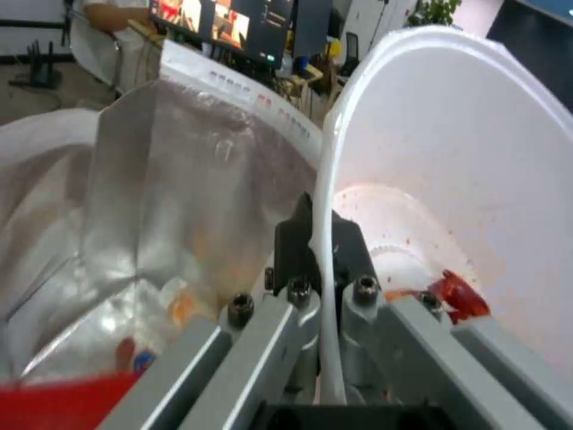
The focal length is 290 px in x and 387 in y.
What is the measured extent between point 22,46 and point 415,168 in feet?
10.129

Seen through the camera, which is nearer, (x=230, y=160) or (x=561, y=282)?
(x=561, y=282)

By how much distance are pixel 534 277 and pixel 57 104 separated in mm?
2713

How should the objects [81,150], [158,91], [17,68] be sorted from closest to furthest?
[81,150]
[158,91]
[17,68]

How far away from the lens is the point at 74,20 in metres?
1.627

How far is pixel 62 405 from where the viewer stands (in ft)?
0.483

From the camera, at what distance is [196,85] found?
35.5 centimetres

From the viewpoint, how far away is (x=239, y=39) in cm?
133.2

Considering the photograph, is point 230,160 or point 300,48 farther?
point 300,48

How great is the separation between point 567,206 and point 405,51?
0.467 ft

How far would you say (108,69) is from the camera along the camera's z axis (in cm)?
164.3

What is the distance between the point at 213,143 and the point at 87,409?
271mm

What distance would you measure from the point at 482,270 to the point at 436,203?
53 mm

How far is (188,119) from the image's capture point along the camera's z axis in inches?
14.43

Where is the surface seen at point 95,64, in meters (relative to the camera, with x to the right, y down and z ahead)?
(-1.103, -0.663, 1.671)

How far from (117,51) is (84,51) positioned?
0.267 m

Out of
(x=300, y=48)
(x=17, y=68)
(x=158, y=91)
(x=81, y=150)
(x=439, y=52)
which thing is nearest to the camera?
(x=439, y=52)

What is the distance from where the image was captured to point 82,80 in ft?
7.926

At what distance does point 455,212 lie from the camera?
23.2 cm

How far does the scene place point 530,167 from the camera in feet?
0.669

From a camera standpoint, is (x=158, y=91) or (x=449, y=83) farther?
(x=158, y=91)

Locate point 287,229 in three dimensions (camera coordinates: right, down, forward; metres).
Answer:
(0.001, 0.004, 0.131)

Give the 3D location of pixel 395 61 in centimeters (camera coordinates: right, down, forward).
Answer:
(6.4, -6.8, 16.9)
